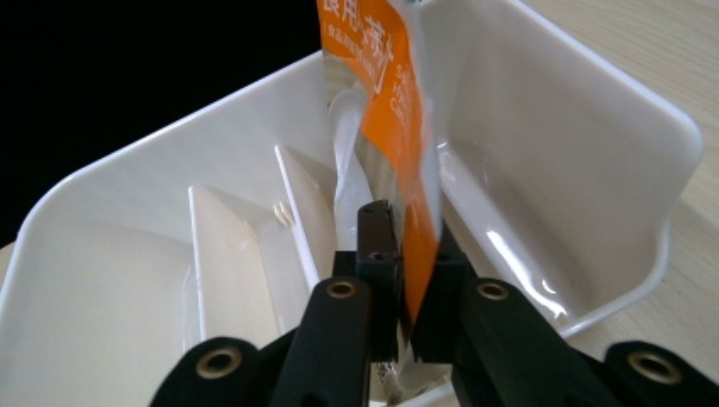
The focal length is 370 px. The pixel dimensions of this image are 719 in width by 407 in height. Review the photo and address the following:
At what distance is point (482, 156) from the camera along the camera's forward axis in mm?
219

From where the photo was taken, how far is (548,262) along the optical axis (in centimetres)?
18.0

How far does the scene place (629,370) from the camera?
0.173 feet

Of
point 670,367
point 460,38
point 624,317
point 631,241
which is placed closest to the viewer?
point 670,367

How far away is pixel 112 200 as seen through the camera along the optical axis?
0.185m

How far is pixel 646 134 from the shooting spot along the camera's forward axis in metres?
0.111

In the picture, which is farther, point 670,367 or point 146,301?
point 146,301

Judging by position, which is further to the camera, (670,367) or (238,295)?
(238,295)

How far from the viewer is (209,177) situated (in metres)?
0.195

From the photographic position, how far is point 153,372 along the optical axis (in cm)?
18.3

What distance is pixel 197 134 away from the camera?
0.176 meters

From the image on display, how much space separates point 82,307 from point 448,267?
6.85 inches

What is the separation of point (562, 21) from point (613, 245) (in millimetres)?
205

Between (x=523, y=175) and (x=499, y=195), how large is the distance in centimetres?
1.8

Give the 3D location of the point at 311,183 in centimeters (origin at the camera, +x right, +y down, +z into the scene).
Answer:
(-2.7, -1.1, 20.8)

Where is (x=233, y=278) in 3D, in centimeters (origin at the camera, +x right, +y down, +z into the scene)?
(-6.2, 3.7, 18.1)

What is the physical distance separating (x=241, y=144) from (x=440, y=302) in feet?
0.474
